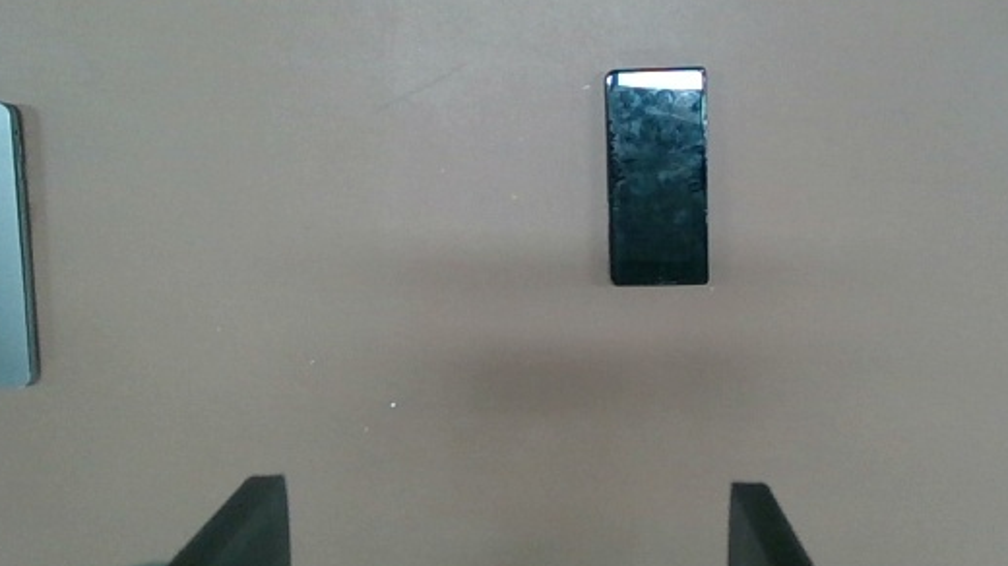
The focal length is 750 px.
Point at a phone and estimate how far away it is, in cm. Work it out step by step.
Pixel: (658, 105)
Edge pixels: (655, 68), (658, 283)
Apparent span = sqrt((658 - 655)^2 + (283 - 68)^2) = 215 px
Real span ≈ 15.5 cm
Distance from the camera = focal length * real span / apparent span = 750 * 15.5 / 215 = 54.1 cm
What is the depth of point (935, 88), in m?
0.539
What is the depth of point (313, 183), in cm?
54.5
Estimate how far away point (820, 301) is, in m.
0.559
